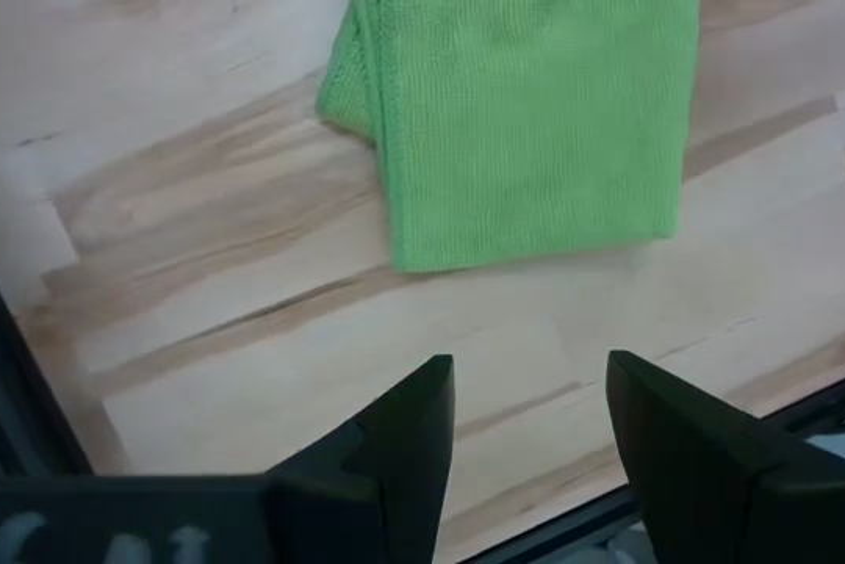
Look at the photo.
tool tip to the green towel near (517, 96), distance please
0.128 meters.
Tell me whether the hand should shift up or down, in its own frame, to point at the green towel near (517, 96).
Up.
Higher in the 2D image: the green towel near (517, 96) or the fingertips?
The green towel near (517, 96).
